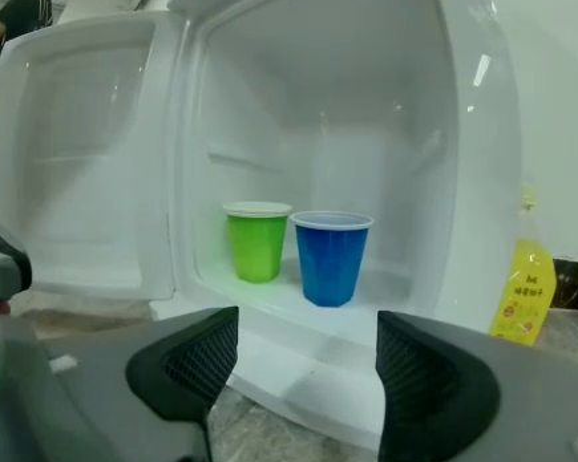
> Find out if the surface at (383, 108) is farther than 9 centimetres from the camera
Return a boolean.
true
